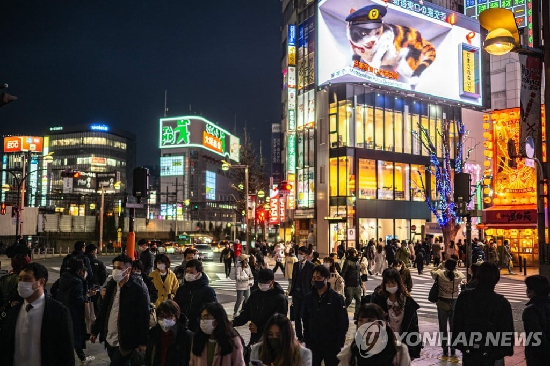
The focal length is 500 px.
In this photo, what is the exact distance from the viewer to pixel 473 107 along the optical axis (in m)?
51.9

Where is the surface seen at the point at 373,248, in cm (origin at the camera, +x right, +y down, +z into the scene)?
(600, 403, 3077)

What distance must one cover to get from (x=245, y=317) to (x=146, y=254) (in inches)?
281

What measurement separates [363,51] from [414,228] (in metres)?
16.6

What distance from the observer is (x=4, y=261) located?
37.4 meters

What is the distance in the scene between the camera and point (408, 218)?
152 ft

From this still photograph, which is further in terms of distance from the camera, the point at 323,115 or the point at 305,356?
the point at 323,115

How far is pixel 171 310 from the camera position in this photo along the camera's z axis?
5043 millimetres

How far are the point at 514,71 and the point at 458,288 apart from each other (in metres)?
39.8

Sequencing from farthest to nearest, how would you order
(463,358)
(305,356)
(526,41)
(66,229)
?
(66,229) → (526,41) → (463,358) → (305,356)

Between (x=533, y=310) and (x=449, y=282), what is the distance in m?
3.11

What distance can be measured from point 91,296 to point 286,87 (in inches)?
1706

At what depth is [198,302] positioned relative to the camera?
23.0 ft

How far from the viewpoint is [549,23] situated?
802 cm

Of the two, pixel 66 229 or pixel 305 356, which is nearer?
pixel 305 356

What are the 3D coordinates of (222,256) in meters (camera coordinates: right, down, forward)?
(-2.92, 4.05, 27.75)

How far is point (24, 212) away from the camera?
4300 centimetres

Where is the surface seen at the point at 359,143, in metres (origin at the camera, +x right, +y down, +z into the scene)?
(7.48, -3.56, 44.72)

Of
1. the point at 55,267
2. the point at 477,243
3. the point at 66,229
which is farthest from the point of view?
the point at 66,229

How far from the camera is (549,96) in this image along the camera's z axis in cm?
781

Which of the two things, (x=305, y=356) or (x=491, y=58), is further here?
(x=491, y=58)

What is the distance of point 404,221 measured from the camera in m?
46.4

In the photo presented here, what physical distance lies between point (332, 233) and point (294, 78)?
15868 mm
